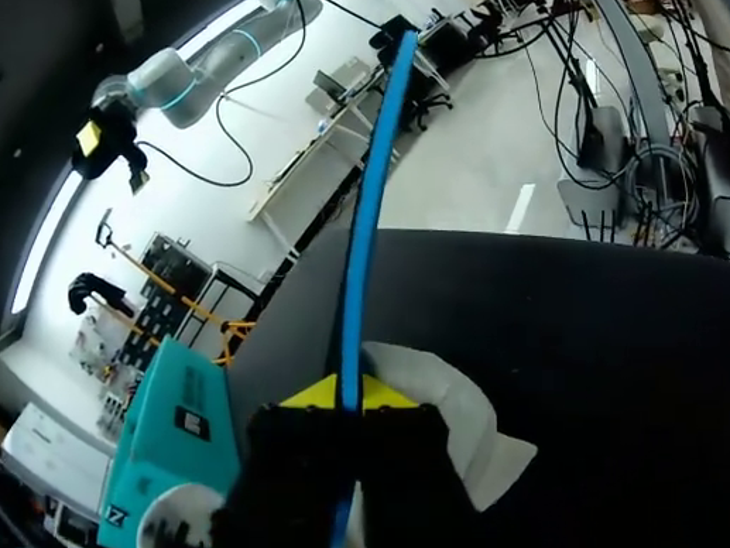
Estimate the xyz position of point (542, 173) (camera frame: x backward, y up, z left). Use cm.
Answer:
(-128.2, 51.6, -93.2)

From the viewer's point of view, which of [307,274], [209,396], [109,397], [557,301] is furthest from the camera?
[109,397]

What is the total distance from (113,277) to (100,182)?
0.97 m

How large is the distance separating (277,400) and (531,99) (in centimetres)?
242.2

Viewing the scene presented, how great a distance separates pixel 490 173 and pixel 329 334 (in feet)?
5.38

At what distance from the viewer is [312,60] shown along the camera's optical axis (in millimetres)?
2790

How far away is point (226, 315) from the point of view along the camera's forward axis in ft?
9.44

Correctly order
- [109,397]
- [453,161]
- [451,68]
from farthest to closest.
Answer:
[451,68], [109,397], [453,161]

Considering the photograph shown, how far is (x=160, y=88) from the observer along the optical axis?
36.9 centimetres

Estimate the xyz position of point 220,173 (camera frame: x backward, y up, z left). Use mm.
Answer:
(-2588, 1008, 1418)

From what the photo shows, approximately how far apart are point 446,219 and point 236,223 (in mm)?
2065

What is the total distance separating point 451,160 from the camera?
2070mm

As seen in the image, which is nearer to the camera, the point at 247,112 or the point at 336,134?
the point at 247,112

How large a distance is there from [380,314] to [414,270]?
6.2cm

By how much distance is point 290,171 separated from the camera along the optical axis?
2.46 meters

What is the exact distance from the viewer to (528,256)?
8.95 inches

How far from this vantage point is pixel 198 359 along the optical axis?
550mm

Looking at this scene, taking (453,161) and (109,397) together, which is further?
(109,397)

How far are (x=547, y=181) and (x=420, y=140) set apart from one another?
1.77m

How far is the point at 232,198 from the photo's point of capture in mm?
2684

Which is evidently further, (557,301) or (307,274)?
(307,274)

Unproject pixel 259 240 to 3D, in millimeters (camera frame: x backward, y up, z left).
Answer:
(-2904, 341, 1081)

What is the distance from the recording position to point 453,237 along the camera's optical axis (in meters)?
0.32
